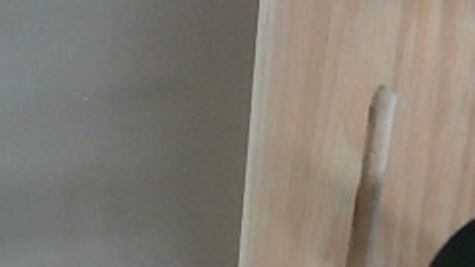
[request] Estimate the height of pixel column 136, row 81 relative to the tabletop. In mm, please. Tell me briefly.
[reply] Its height is 0 mm.
